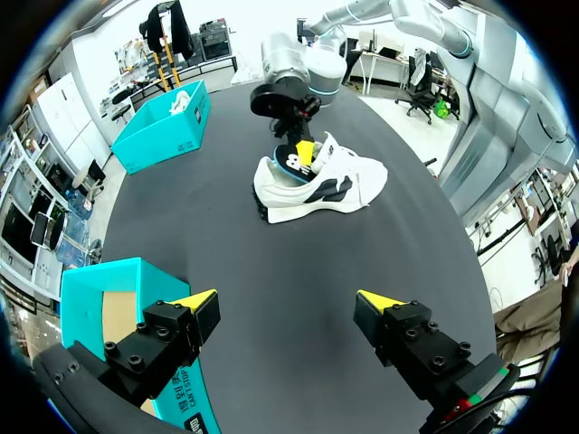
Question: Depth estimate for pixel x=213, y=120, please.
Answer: 0.607 metres

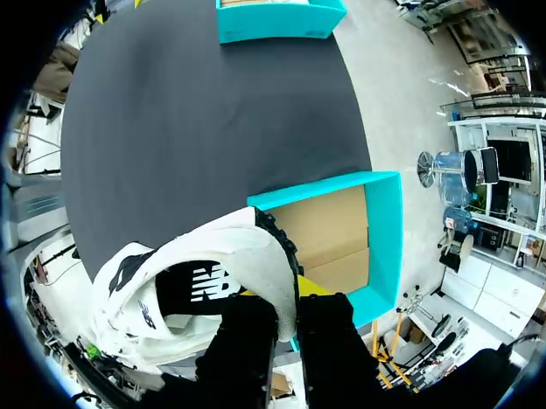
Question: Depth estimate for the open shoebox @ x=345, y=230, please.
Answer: 0.445 metres

